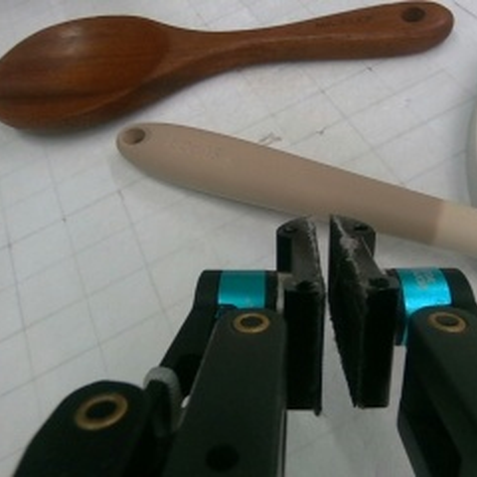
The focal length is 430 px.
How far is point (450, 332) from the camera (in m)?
0.06
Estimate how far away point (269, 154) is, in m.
0.15
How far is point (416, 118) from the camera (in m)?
0.17
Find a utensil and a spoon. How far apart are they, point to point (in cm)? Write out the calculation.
Utensil: at (207, 161), depth ≈ 15.6 cm
Spoon: at (98, 64), depth ≈ 20.9 cm
Offset in the image plane ≈ 8.4 cm
Depth offset = 20.9 - 15.6 = 5.3 cm
Straight-line distance = √(offset in the image plane² + depth offset²) = √(8.4² + 5.3²) = 9.9 cm
